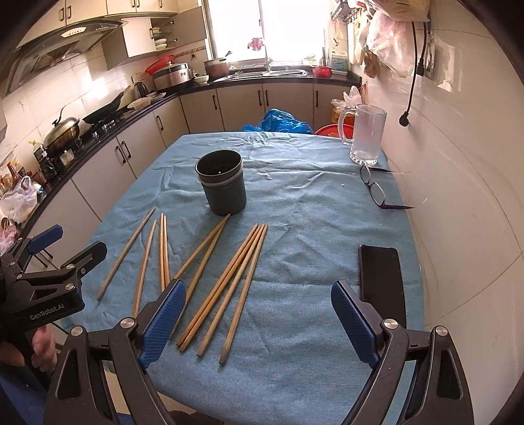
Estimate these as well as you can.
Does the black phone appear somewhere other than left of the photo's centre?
yes
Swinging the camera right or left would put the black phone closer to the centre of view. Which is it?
right
